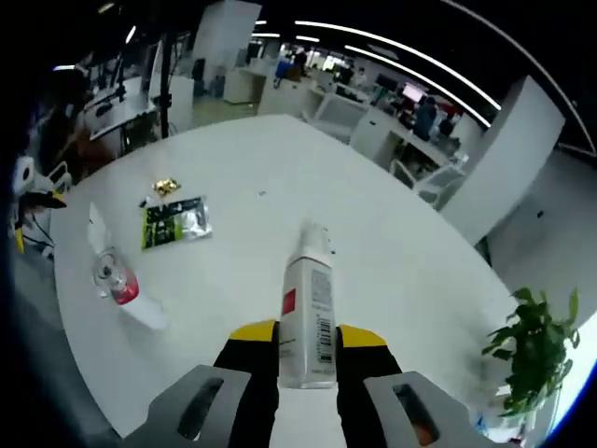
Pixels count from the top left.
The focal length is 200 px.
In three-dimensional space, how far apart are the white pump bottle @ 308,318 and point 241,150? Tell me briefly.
Straight line: 0.62 m.
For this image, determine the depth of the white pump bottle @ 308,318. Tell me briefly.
Somewhere near 0.10 m.
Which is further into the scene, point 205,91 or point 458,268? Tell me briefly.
I'd go with point 205,91.
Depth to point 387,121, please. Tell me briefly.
Close to 2.01 m.
